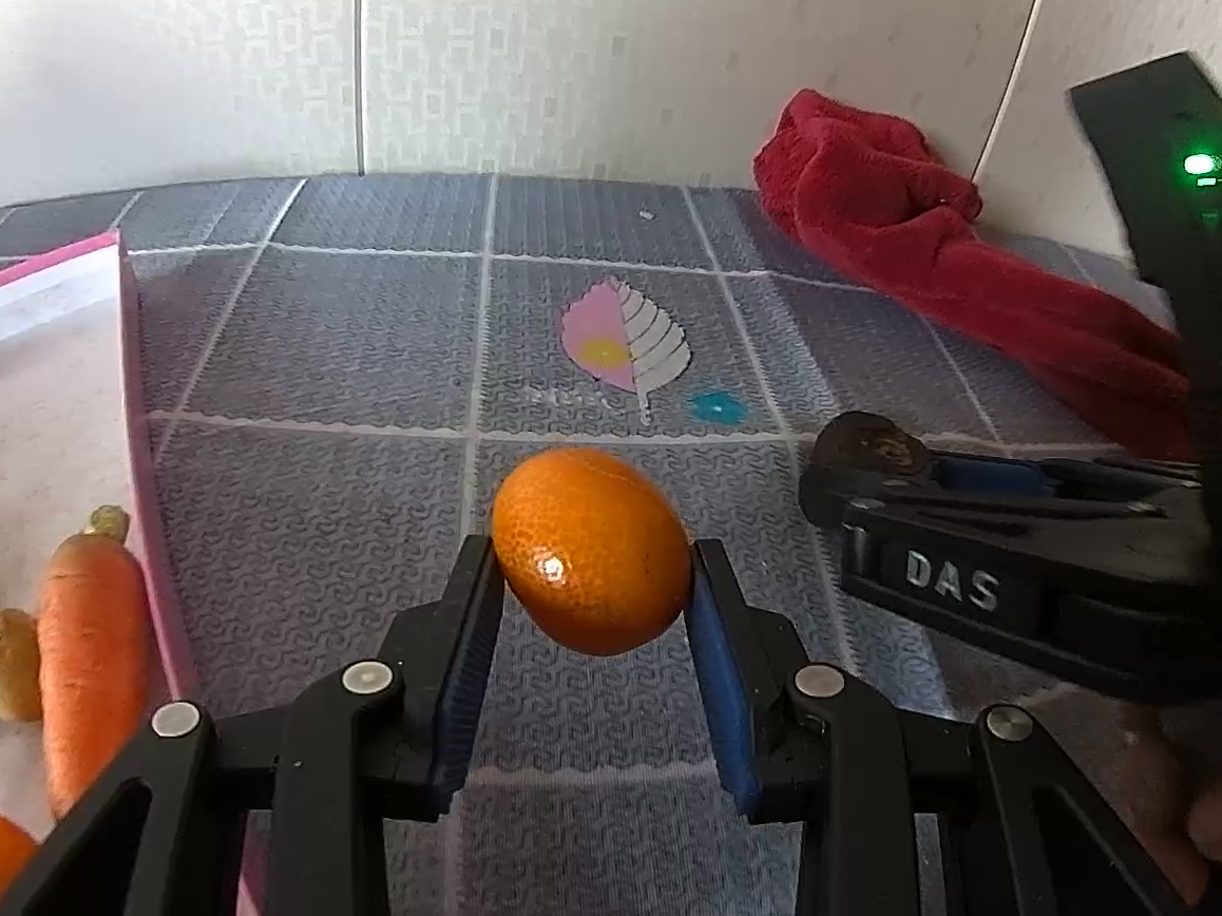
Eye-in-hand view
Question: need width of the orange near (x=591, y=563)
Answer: 3.1 centimeters

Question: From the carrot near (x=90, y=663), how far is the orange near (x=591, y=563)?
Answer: Approximately 11.4 centimeters.

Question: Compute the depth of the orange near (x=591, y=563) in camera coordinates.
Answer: It's 10.2 centimeters away.

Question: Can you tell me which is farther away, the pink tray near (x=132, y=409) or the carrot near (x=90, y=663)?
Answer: The farther one is the pink tray.

